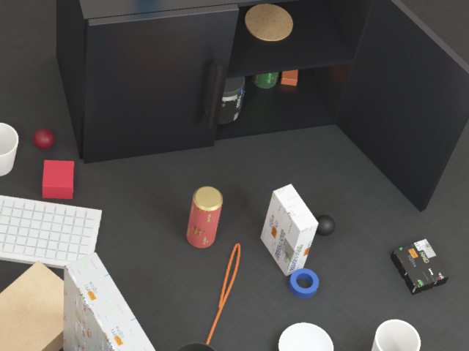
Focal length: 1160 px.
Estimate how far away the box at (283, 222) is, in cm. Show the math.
Physical size ≈ 12.4 cm
Edge pixels: (270, 202), (306, 257)
Apparent size = sqrt((306 - 270)^2 + (257 - 202)^2) = 66 px
Depth = focal length * physical size / apparent size = 1160 * 12.4 / 66 = 217.9 cm
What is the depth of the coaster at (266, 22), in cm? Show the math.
Physical size ≈ 9.2 cm
Edge pixels: (245, 22), (292, 22)
Apparent size = 292 - 245 = 47 px
Depth = focal length * physical size / apparent size = 1160 * 9.2 / 47 = 227.1 cm
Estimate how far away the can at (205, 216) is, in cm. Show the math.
Physical size ≈ 5.2 cm
Edge pixels: (189, 214), (218, 219)
Apparent size = sqrt((218 - 189)^2 + (219 - 214)^2) = 29 px
Depth = focal length * physical size / apparent size = 1160 * 5.2 / 29 = 208.0 cm
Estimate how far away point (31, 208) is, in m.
2.120
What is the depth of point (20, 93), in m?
2.292
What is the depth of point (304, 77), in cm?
239.7
